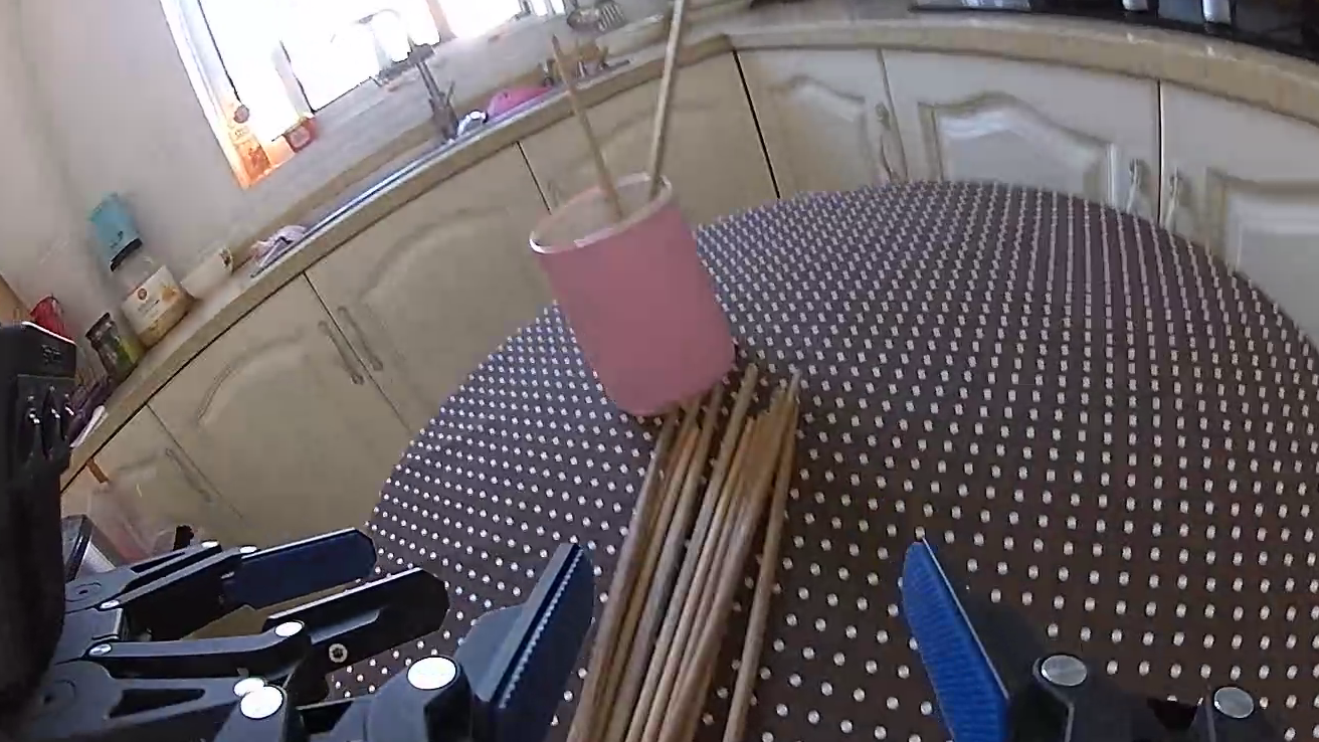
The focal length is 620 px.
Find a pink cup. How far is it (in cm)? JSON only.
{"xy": [630, 283], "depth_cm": 29.2}
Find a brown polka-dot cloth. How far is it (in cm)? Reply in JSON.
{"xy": [1044, 387], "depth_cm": 27.1}
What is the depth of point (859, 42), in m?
0.739
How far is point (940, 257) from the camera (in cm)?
38.0
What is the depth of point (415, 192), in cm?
85.8
